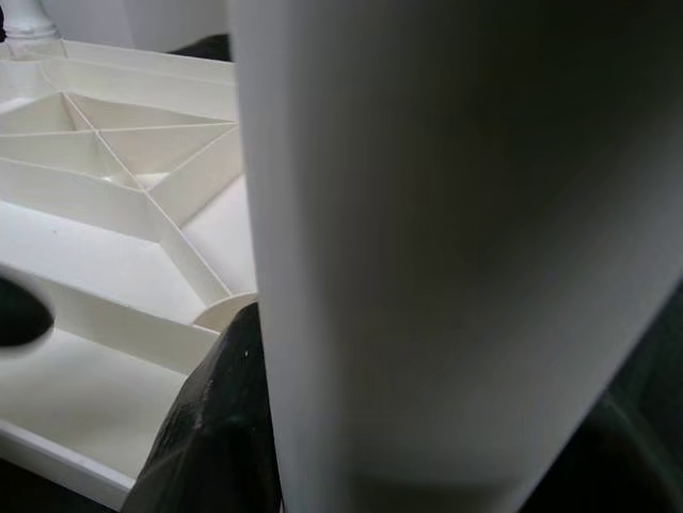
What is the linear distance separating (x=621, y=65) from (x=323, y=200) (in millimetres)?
30

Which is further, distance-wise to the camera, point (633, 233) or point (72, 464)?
point (72, 464)

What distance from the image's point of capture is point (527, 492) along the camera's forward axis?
0.062m

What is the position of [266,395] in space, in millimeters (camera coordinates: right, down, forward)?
(-11, 20, 61)

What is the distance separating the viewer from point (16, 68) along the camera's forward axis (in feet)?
1.190

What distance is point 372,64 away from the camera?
4.0 cm

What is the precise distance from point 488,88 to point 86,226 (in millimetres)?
257

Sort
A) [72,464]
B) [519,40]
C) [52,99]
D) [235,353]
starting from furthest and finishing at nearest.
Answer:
[52,99], [72,464], [235,353], [519,40]

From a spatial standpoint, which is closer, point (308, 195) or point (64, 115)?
point (308, 195)

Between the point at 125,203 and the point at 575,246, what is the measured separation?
9.11 inches

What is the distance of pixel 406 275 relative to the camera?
48 millimetres

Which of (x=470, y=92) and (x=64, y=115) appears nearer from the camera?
(x=470, y=92)

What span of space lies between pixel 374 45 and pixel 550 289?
0.032m

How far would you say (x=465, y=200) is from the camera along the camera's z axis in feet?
0.141

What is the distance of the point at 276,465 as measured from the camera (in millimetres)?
64

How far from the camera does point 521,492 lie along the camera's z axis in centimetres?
6.2

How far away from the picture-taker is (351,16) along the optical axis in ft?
0.127

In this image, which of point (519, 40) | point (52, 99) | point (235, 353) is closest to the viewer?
point (519, 40)

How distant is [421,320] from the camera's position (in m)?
0.050

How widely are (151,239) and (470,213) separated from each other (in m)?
0.224

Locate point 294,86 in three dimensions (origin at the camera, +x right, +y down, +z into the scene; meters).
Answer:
(-0.005, -0.017, 0.045)

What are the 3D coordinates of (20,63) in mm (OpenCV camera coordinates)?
(-274, -160, 368)

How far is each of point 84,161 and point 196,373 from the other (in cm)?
25.8
